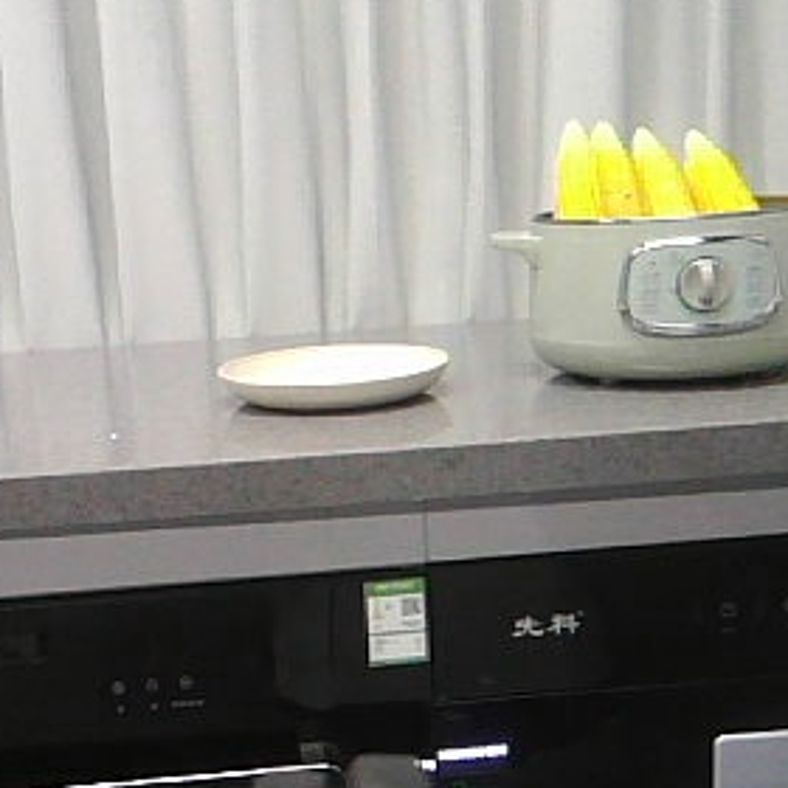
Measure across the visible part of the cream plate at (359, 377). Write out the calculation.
Real size ≈ 18.9 cm
Opposite edges: (218, 377), (437, 377)
Apparent size = 437 − 218 = 219 px
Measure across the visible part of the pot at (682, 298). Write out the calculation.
Real size ≈ 12.0 cm
Opposite edges: (676, 219), (688, 376)
Apparent size = √((688 − 676)² + (376 − 219)²) = 157 px
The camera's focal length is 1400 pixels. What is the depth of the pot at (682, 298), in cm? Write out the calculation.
Distance from the camera = focal length × real size / apparent size = 1400 × 12.0 / 157 = 107.0 cm
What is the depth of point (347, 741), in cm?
104.1
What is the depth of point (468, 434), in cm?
101.0
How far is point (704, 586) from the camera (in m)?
1.030
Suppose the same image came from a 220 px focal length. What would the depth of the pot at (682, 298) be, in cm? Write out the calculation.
Distance from the camera = focal length × real size / apparent size = 220 × 12.0 / 157 = 16.8 cm
